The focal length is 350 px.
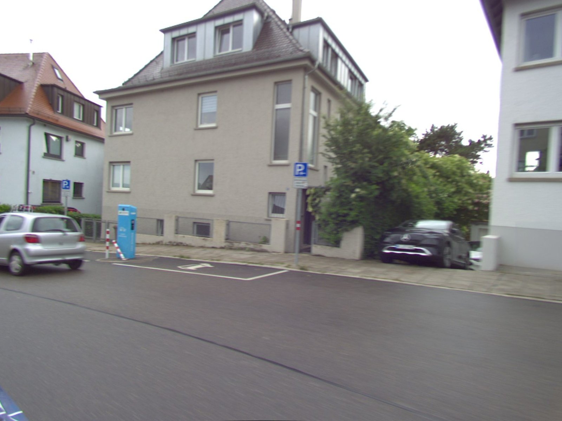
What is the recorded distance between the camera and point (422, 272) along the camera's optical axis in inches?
374

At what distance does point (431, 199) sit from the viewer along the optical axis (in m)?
16.6

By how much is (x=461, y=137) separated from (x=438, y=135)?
536cm

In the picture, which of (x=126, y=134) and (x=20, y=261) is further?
(x=126, y=134)

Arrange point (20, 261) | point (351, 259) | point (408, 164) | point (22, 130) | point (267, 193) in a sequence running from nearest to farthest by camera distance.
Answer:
point (20, 261), point (351, 259), point (408, 164), point (267, 193), point (22, 130)

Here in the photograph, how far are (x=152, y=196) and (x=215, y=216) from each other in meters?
4.14

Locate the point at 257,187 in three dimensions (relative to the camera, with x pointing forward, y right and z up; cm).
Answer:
(1454, -100, 95)

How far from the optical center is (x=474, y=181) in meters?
17.7

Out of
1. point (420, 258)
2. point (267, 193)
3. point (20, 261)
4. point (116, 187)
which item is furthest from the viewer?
point (116, 187)

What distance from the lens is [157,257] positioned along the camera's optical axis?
40.3ft

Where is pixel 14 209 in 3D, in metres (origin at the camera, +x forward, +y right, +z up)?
(19.15, -15.09, 0.07)

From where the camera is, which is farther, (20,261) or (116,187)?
(116,187)

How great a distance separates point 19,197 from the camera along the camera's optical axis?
2080 centimetres

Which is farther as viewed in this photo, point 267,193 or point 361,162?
point 267,193

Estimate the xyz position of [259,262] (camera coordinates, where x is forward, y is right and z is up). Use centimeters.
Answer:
(1072, -68, -155)

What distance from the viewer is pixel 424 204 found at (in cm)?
1478

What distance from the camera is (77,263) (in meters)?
8.09

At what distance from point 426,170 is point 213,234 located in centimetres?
860

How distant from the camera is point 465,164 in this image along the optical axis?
18.5 metres

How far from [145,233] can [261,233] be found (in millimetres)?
5950

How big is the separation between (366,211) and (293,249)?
3.52m

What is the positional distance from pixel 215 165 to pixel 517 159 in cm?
1251

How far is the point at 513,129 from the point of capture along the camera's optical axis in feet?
33.1
